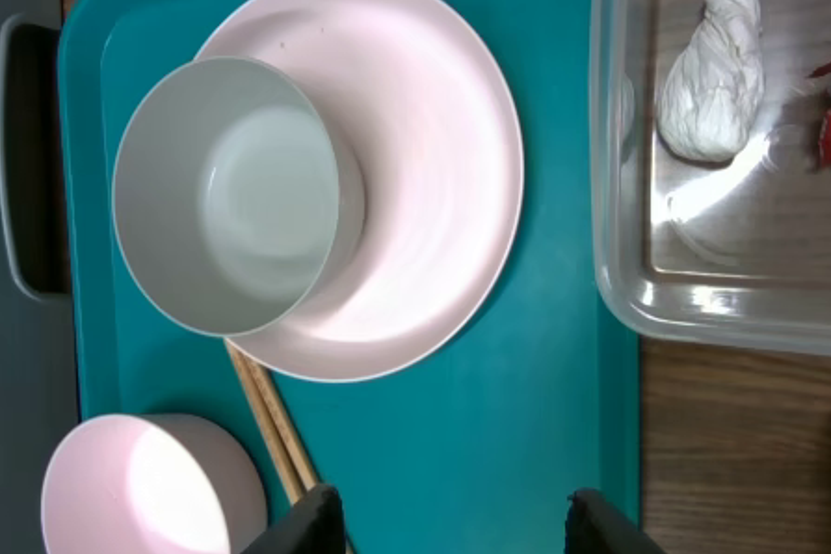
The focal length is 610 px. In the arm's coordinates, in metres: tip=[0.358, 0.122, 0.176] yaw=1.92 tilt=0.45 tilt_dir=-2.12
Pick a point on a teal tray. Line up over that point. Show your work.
Teal tray: at (454, 447)
Spot straight below the gripper: (571, 347)
Offset right in the image ≈ -0.054 m
Offset up in the image ≈ -0.052 m
Image right, in the arm's axes = (cos(yaw), sin(yaw)) = (cos(1.92), sin(1.92)) = (-0.342, 0.940)
Image up, in the arm's axes = (-sin(yaw), cos(yaw)) = (-0.940, -0.342)
Move = offset right * image right + offset up * image up = -0.054 * (-0.342, 0.940) + (-0.052) * (-0.940, -0.342) = (0.067, -0.033) m
Target = tip + move = (0.358, 0.122) + (0.067, -0.033) = (0.425, 0.089) m
Length of the move = sqrt(0.067^2 + (-0.033)^2) = 0.075 m
Lined up to begin with (within 0.02 m)? 0.075 >= 0.02, so no
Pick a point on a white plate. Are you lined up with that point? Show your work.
White plate: at (389, 62)
Spot straight below the gripper: (571, 347)
Offset right in the image ≈ -0.087 m
Offset up in the image ≈ 0.130 m
Image right, in the arm's axes = (cos(yaw), sin(yaw)) = (cos(1.92), sin(1.92)) = (-0.342, 0.940)
Image up, in the arm's axes = (-sin(yaw), cos(yaw)) = (-0.940, -0.342)
Move = offset right * image right + offset up * image up = -0.087 * (-0.342, 0.940) + 0.130 * (-0.940, -0.342) = (-0.092, -0.126) m
Target = tip + move = (0.358, 0.122) + (-0.092, -0.126) = (0.266, -0.004) m
Length of the move = sqrt((-0.092)^2 + (-0.126)^2) = 0.156 m
Lined up (within 0.02 m)? 0.156 >= 0.02, so no
